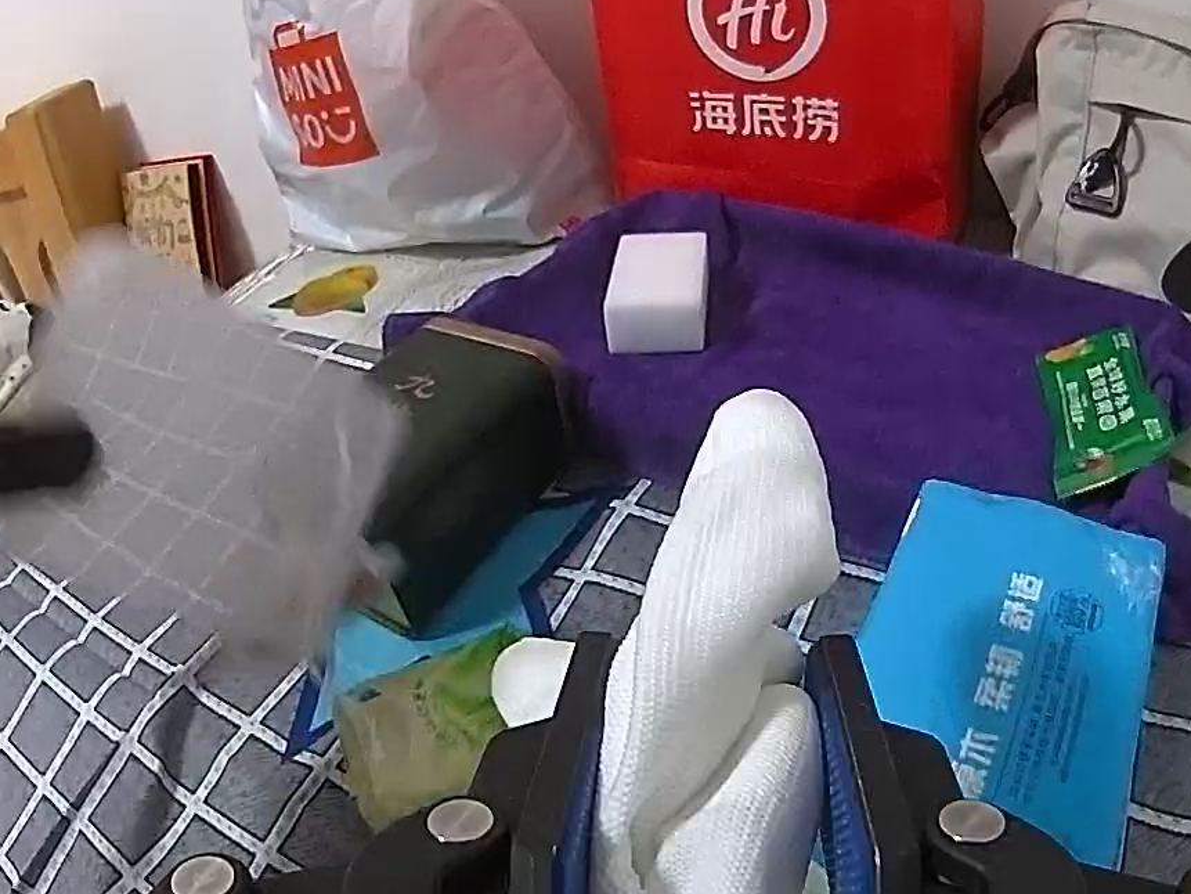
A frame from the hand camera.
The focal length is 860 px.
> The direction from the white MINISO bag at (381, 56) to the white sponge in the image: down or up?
Down.
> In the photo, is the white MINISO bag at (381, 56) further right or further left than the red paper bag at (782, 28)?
Left.
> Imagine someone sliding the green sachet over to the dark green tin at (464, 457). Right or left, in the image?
Left.
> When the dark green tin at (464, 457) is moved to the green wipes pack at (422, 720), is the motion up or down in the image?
Down.
